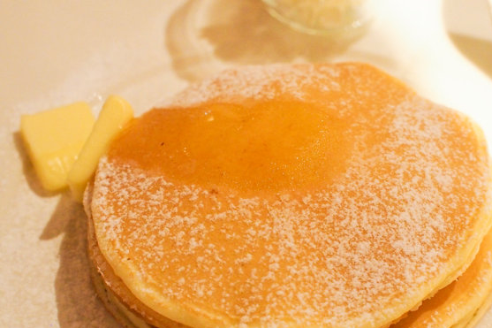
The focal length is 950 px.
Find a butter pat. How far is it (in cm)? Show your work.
Location: (98, 142)
Edges: (71, 194), (123, 99)
Span in the image = √((123 - 71)² + (194 - 99)²) = 108 px
Real span ≈ 3.2 cm
Distance = focal length × real span / span in the image = 950 × 3.2 / 108 = 28.1 cm
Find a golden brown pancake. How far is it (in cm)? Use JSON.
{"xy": [287, 215], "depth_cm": 25.8}
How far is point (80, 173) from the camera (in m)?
0.280
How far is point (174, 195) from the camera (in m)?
0.262
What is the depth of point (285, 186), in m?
0.263
